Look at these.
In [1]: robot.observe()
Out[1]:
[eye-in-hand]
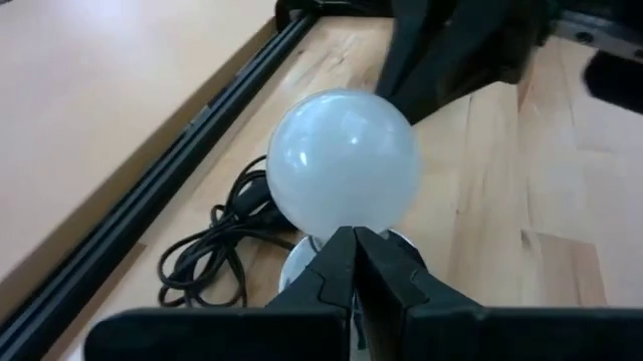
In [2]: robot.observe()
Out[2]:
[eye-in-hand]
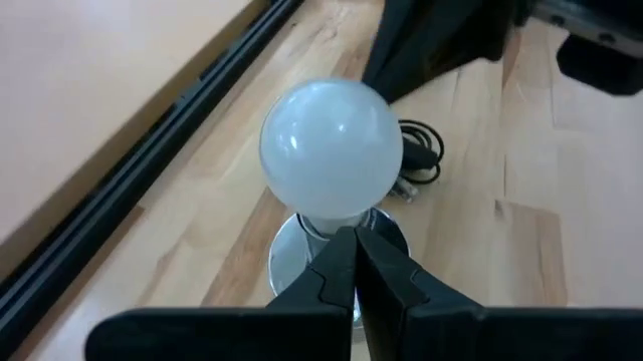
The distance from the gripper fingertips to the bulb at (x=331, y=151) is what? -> 0.032 m.
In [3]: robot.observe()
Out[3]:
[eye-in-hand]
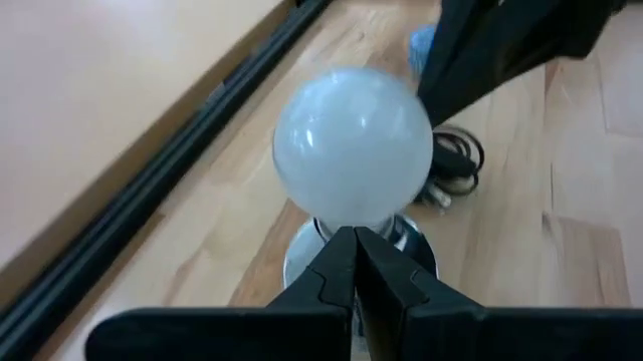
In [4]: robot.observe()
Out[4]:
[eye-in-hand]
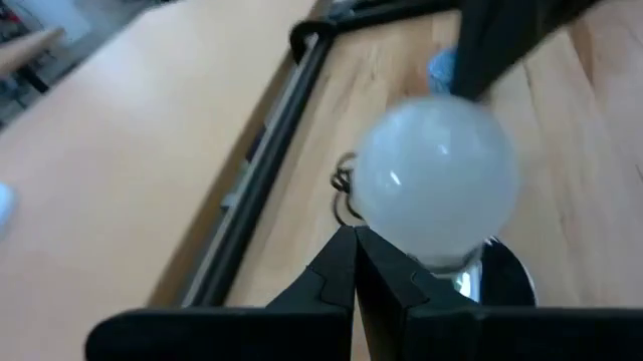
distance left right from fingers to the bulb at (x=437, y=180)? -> Right by 0.030 m.
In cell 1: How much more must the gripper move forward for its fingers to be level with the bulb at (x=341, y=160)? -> 0.013 m.
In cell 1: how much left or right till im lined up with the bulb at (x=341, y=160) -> Left by 0.004 m.
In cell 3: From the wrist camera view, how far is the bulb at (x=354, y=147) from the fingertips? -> 0.031 m.
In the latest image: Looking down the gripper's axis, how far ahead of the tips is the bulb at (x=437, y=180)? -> 0.013 m.
